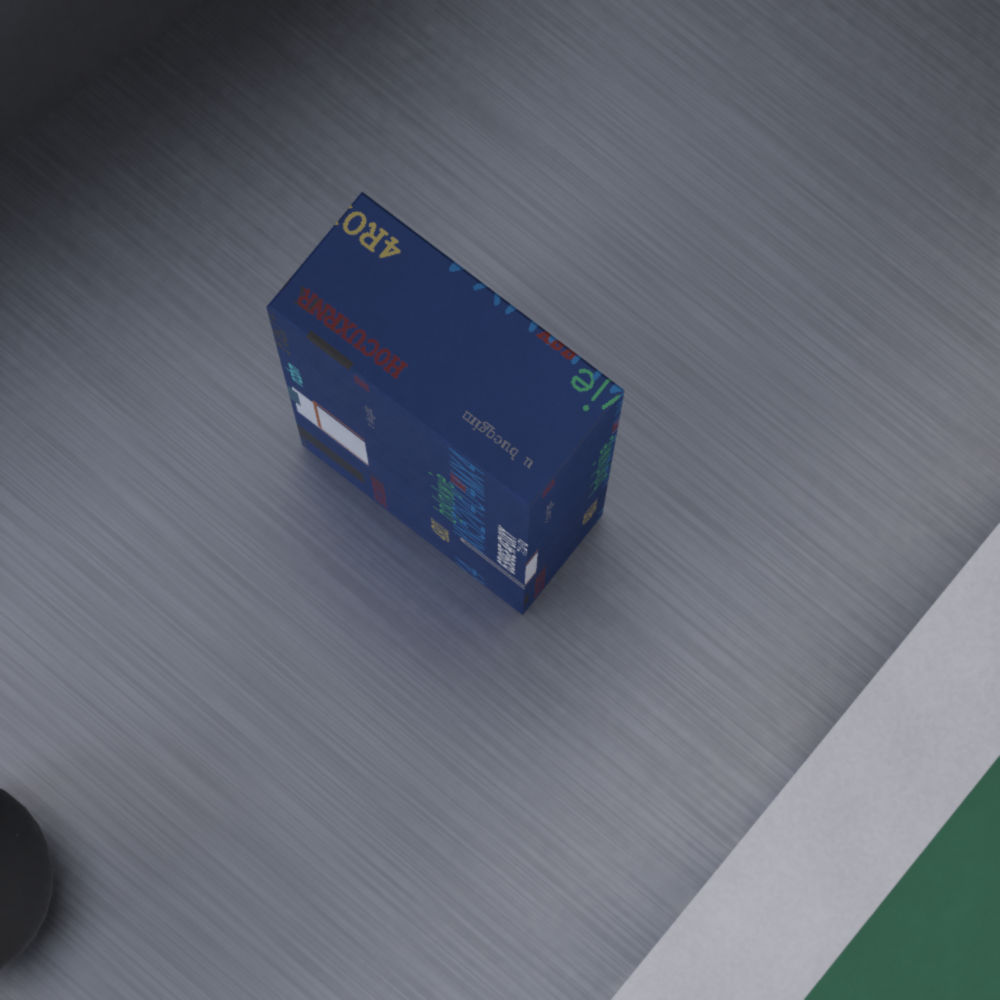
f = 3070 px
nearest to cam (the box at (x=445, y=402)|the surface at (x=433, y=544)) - The box at (x=445, y=402).
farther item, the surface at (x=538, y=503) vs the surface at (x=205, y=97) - The surface at (x=205, y=97).
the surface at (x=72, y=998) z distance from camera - 90 centimetres.
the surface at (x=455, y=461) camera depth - 78 centimetres.
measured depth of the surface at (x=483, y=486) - 79 centimetres.
